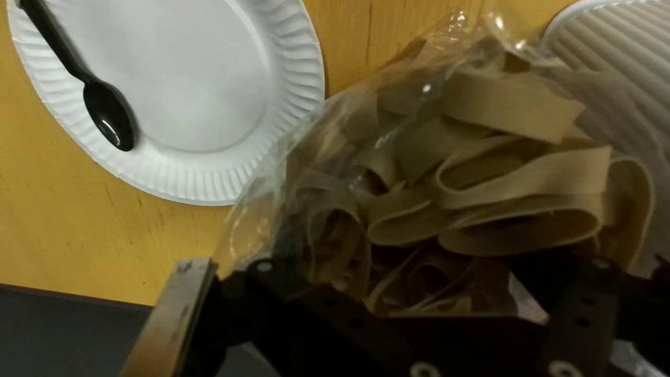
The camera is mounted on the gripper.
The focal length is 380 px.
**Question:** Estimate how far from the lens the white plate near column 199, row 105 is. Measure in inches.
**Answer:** 11.2

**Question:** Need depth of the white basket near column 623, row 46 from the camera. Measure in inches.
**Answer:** 6.4

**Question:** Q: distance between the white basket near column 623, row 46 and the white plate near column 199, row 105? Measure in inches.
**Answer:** 10.0

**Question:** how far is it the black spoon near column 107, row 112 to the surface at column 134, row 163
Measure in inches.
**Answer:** 1.8

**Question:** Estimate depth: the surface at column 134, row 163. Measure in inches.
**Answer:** 12.6

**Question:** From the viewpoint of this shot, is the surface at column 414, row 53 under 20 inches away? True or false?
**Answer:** True.

